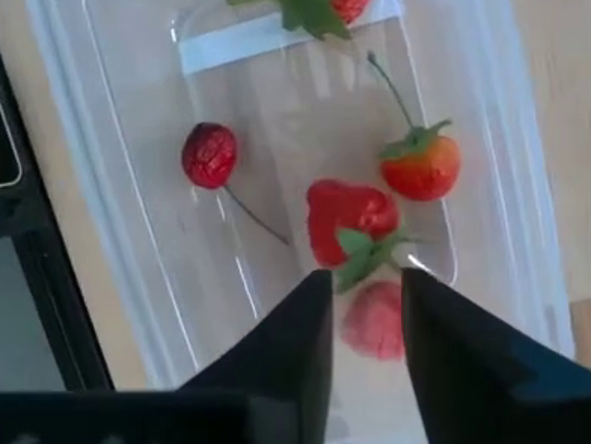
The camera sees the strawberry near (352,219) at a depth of 16.6 centimeters.
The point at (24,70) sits 20.2 centimeters from the camera.
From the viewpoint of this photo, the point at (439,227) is 18.7 centimeters away.
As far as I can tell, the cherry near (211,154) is 17.8 centimeters from the camera.
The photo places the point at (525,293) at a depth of 18.7 centimeters.
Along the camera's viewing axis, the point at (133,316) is 21.6 centimeters out.
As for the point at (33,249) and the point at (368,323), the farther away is the point at (33,249).
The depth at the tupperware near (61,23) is 19.6 centimeters.
